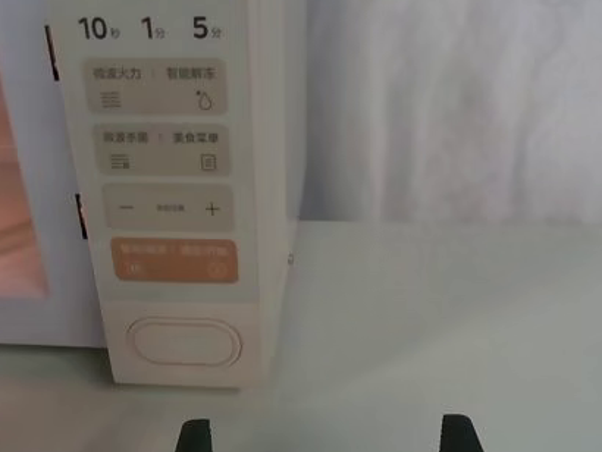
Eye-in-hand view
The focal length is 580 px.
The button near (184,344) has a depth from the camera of 288 millimeters.
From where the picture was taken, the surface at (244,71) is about 231 millimeters away.
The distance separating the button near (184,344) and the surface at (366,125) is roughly 346 millimeters.
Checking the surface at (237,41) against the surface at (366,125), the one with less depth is the surface at (237,41).
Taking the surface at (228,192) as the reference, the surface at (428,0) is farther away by 268 millimeters.
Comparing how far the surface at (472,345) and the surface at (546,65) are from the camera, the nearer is the surface at (472,345).
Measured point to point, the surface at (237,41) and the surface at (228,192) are 63 millimeters apart.
